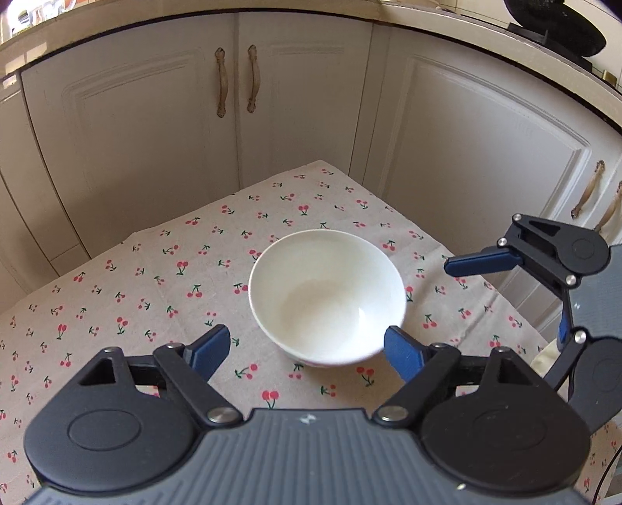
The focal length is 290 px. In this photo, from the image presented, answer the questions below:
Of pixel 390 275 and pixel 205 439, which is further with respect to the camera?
pixel 390 275

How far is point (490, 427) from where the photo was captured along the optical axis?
1.75 inches

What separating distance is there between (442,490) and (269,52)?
61.3 centimetres

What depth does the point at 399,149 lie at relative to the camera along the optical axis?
0.700 metres

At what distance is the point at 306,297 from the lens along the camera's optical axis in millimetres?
249

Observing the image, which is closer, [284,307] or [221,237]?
[284,307]

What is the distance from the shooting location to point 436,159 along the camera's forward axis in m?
0.624

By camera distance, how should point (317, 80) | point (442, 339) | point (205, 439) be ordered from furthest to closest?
1. point (317, 80)
2. point (442, 339)
3. point (205, 439)

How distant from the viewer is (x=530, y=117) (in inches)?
15.28

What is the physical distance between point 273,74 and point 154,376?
0.578 meters

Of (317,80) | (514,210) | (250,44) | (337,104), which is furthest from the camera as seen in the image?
(337,104)

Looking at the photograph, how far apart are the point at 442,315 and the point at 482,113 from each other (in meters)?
0.490

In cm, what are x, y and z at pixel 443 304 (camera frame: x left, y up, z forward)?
(-12.9, -4.1, 25.4)

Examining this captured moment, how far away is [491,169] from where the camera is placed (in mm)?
520

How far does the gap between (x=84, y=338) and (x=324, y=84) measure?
0.667 meters

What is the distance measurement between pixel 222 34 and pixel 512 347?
611 mm

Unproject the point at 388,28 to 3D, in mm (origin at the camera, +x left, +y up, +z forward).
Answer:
(-195, 561, 511)

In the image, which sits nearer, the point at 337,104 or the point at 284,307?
the point at 284,307

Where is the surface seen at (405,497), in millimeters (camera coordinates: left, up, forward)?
(-15, -37, 32)

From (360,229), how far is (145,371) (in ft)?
0.860

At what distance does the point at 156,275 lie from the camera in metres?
0.254

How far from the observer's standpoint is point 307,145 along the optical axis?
2.267 ft

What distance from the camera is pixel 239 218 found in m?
0.313
